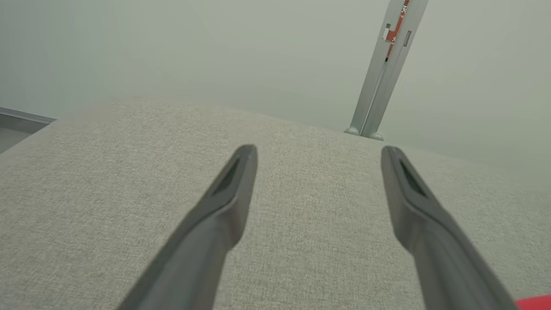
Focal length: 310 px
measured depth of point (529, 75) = 0.643 m
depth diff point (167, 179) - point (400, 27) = -0.335 m
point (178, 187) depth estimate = 0.305 m
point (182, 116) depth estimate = 0.432 m
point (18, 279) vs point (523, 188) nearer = Point (18, 279)
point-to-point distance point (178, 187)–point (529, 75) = 0.791 m
